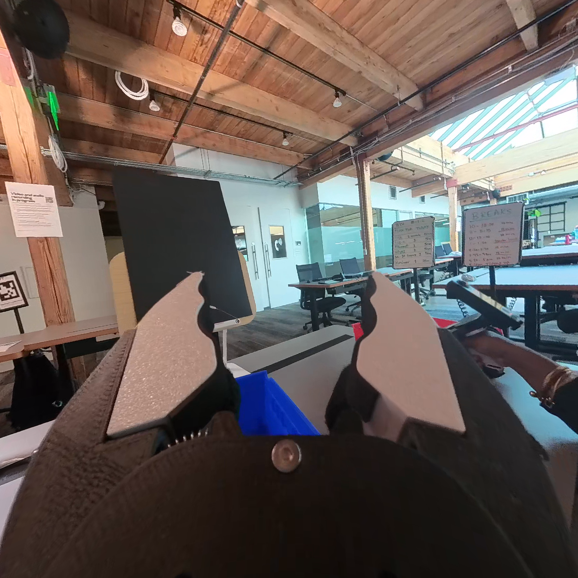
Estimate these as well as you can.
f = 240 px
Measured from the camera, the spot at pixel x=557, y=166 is 450.1 centimeters away.
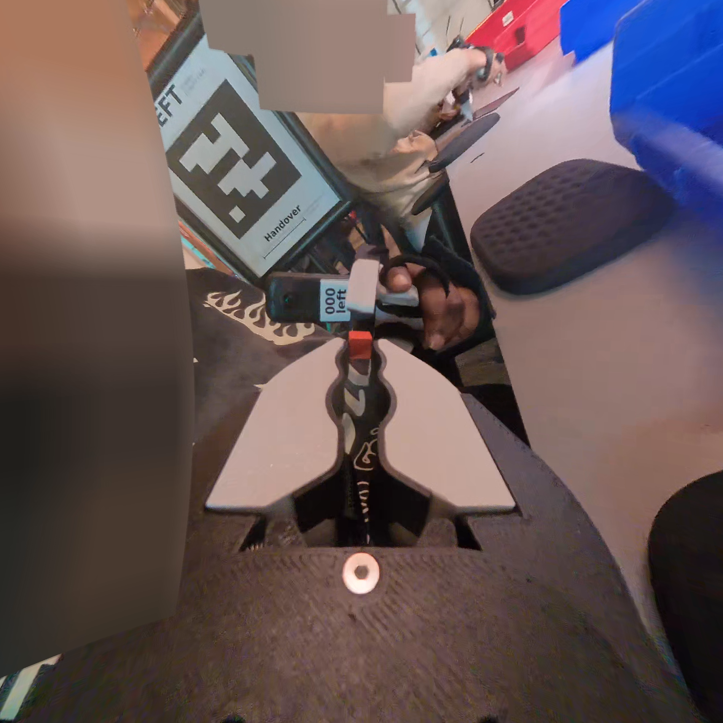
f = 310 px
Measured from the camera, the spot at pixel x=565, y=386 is 18.0 centimeters away.
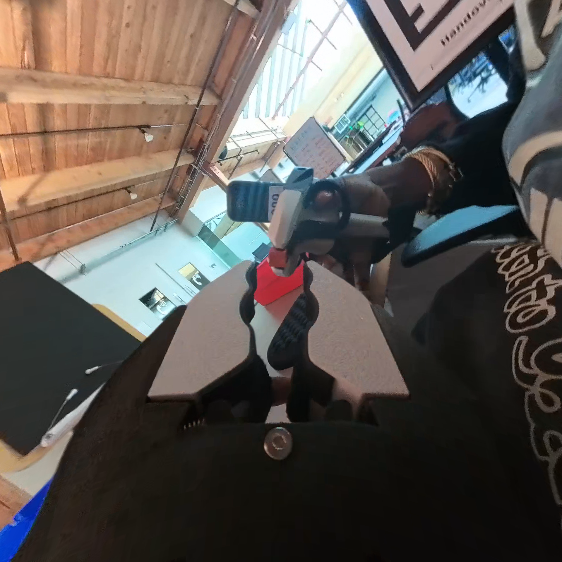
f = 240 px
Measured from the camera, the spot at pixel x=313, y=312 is 9.9 centimeters away.
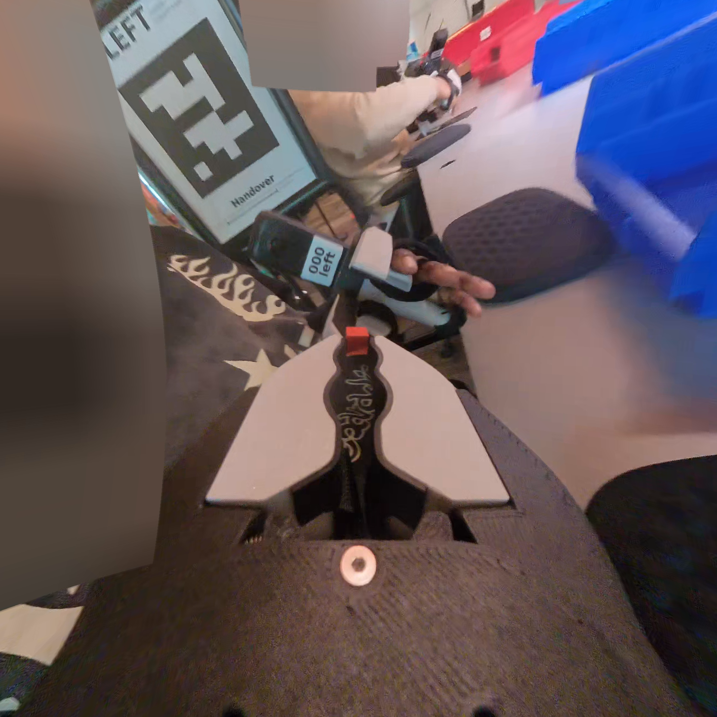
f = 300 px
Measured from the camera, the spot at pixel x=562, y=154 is 41.4 centimeters away.
